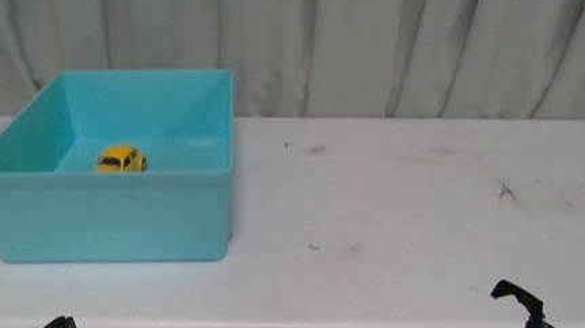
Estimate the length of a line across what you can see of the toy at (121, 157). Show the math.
Real size ~ 5.5 cm
Edge pixels: (98, 157), (144, 157)
Apparent size = 144 - 98 = 46 px
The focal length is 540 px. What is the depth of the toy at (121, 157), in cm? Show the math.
Depth = focal length * real size / apparent size = 540 * 5.5 / 46 = 64.6 cm
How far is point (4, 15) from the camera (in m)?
0.72
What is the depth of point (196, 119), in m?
0.76
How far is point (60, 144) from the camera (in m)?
0.70
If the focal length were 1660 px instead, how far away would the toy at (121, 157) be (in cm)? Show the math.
Depth = focal length * real size / apparent size = 1660 * 5.5 / 46 = 198.5 cm
